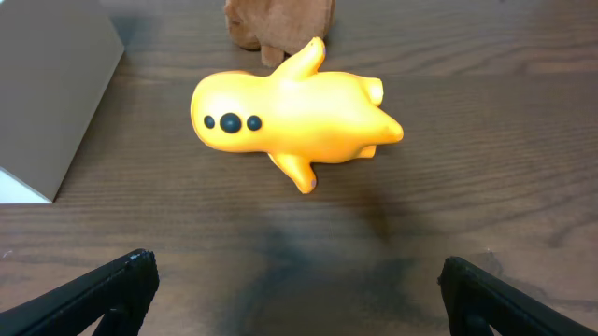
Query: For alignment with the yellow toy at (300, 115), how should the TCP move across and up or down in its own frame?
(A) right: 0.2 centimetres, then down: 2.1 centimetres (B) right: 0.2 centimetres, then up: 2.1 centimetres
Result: B
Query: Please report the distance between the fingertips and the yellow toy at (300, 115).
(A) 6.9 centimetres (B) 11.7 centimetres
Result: B
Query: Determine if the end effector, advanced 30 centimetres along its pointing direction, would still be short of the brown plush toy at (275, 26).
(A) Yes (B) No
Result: B
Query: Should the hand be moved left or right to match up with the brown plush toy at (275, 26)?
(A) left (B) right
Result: A
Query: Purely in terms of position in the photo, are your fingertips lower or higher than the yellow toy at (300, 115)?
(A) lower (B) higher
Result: A
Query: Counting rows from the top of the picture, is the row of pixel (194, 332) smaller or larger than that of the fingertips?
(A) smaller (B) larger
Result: B
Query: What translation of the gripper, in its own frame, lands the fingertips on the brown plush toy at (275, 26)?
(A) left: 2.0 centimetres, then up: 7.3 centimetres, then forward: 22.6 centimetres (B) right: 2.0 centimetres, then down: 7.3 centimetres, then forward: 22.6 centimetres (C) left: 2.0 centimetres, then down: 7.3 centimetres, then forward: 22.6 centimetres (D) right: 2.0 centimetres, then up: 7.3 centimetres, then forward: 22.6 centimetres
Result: A
